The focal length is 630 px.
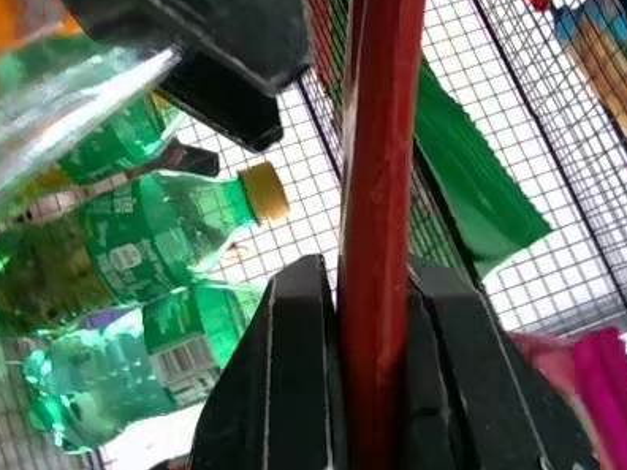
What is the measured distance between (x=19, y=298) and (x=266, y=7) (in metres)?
0.267

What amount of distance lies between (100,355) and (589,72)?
0.979ft

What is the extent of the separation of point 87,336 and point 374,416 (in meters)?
0.272

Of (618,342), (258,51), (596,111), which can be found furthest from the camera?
(596,111)

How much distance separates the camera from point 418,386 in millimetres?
68

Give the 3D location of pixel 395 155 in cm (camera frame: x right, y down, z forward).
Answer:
(0.9, -0.9, 7.0)

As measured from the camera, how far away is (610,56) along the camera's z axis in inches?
12.62

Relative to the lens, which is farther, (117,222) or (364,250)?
(117,222)

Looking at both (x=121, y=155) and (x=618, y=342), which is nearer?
(x=618, y=342)

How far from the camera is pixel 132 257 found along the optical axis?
0.937 feet

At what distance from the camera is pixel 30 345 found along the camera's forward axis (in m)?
0.323

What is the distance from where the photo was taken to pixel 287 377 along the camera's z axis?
0.224ft

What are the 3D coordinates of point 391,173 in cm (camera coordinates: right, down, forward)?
(0.9, -0.7, 7.0)

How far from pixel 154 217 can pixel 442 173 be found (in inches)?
5.84

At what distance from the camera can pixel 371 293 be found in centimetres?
7.0

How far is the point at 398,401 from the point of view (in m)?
0.070

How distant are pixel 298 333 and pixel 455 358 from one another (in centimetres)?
1.8

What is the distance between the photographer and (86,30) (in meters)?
0.074

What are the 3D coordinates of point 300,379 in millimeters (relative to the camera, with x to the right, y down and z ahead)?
(-2, 16, 68)

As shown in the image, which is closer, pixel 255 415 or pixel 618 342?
pixel 255 415

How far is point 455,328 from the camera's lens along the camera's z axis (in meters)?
0.074

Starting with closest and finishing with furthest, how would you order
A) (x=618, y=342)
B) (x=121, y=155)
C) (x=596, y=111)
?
(x=618, y=342)
(x=121, y=155)
(x=596, y=111)

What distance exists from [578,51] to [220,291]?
9.29 inches
